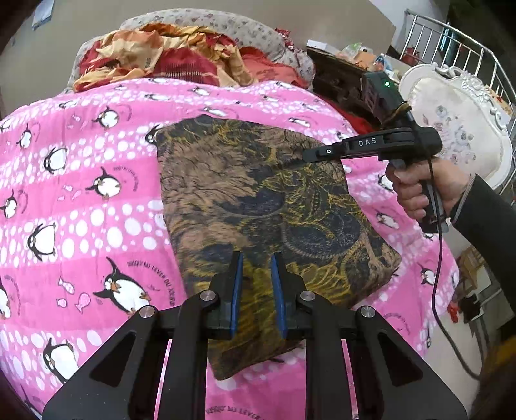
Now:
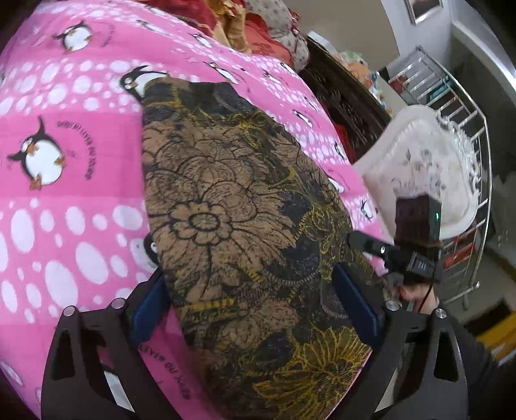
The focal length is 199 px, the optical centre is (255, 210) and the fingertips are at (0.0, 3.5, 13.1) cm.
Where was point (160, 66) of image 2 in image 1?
[167, 122]
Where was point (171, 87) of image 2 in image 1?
[164, 132]
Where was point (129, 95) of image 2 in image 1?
[152, 145]
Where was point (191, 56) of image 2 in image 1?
[188, 108]
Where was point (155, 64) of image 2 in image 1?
[164, 122]
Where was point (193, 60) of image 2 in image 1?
[189, 111]
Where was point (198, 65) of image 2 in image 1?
[193, 113]
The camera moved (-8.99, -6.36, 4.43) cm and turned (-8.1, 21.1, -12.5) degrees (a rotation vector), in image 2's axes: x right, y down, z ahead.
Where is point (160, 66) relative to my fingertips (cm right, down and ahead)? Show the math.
In image 1: (167, 122)
Lens distortion: too large to triangulate
Estimated depth ≈ 13.6 cm
Right of the camera ≈ -9.1 cm
Down from the camera ≈ -13.7 cm
From the fingertips = (right, down, depth) − fingertips = (-9.1, -13.7, 13.6) − (0.0, 3.5, 13.1) = (-9.1, -17.2, 0.5) cm
Between the fingers? no
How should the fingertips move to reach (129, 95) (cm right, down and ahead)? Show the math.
In image 1: (152, 145)
Lens distortion: too large to triangulate
Estimated depth ≈ 11.4 cm
Right of the camera ≈ -9.9 cm
Down from the camera ≈ -9.0 cm
From the fingertips = (right, down, depth) − fingertips = (-9.9, -9.0, 11.4) − (0.0, 3.5, 13.1) = (-9.9, -12.5, -1.7) cm
Between the fingers? no
